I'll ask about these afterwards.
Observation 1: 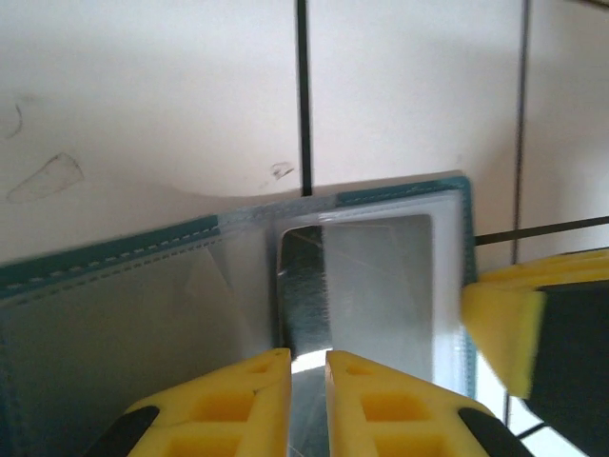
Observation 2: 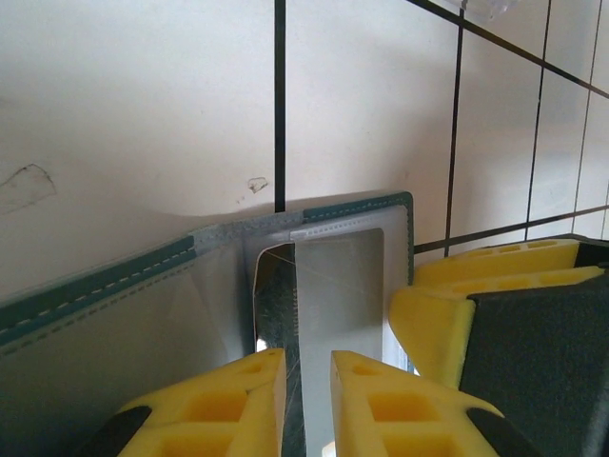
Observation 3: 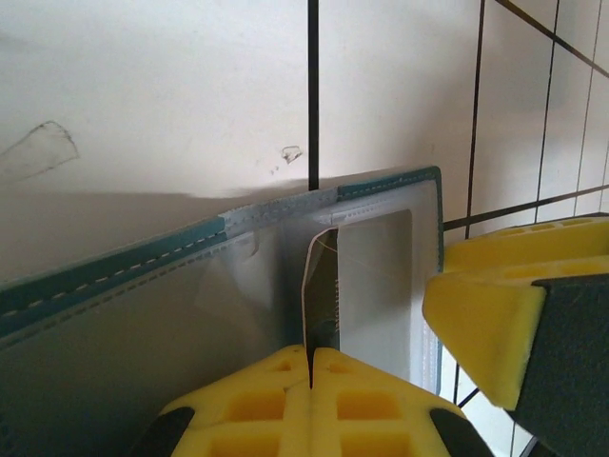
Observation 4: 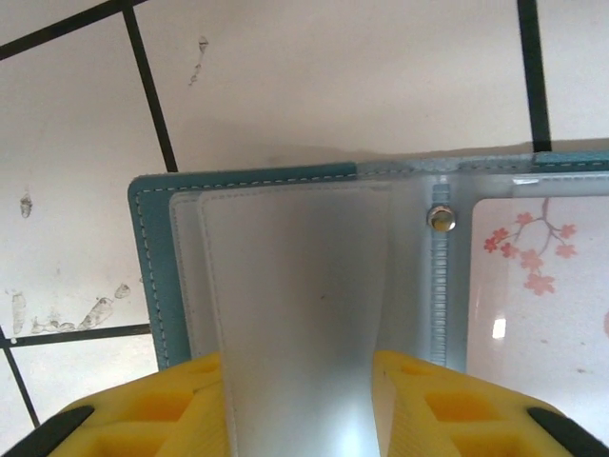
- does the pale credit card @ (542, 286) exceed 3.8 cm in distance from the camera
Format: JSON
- {"answer": true}
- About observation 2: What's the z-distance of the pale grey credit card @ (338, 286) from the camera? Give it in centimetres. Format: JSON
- {"answer_cm": 13.1}
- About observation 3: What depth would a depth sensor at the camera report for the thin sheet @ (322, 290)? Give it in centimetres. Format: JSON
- {"answer_cm": 9.7}
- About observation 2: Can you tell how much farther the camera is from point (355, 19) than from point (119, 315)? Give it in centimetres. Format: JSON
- {"answer_cm": 4.0}
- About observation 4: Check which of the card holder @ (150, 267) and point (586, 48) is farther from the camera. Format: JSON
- {"answer": "card holder @ (150, 267)"}
